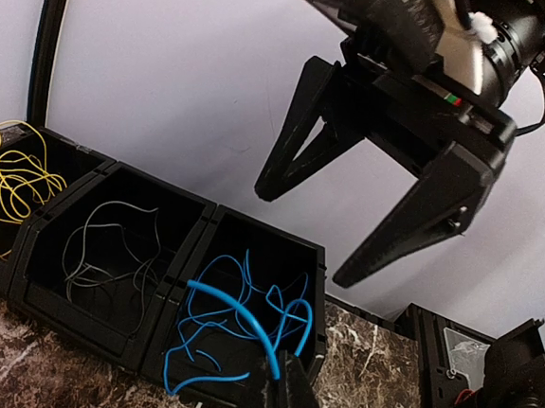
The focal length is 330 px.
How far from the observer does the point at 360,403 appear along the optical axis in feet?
0.896

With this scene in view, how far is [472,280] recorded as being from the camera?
1.356ft

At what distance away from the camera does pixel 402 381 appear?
0.312 meters

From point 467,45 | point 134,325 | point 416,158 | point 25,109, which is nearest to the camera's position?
point 467,45

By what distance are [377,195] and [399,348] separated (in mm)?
198

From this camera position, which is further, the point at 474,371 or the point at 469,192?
the point at 474,371

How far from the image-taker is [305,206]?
43.0 cm

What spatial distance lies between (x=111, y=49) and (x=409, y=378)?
602mm

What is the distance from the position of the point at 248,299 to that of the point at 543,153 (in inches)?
16.34

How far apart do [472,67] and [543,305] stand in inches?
20.94

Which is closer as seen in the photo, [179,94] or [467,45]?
[467,45]

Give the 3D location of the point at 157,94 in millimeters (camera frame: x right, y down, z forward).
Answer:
(-162, -155, 422)

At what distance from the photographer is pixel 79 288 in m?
0.259

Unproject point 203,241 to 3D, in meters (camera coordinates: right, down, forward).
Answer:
(-0.059, 0.032, 0.272)

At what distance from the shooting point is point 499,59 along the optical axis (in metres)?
0.123

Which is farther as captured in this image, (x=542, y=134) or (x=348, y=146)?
(x=542, y=134)

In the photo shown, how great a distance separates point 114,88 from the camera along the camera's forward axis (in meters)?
0.437

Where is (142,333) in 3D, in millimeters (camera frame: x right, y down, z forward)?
(-90, 90, 202)

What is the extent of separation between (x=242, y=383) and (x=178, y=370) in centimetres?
4.7

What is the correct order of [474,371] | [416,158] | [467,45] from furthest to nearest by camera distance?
[474,371] > [416,158] > [467,45]

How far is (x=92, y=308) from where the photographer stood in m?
0.249

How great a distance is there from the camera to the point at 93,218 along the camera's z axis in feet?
0.842
